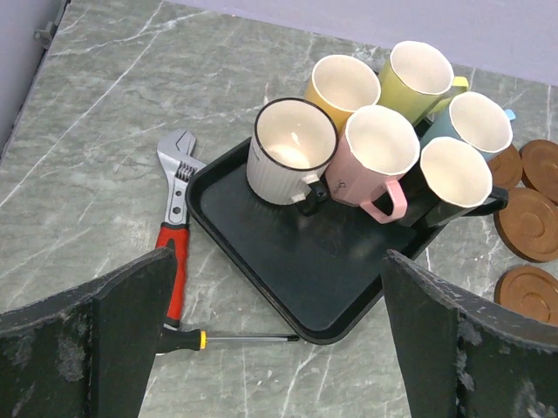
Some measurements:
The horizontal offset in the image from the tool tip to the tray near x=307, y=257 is 0.022m to the right.
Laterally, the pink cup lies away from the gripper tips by 0.093m to the right.
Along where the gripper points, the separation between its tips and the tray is 0.155m.
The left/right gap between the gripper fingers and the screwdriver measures 0.103m to the left.
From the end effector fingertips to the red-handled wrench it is 0.320m.
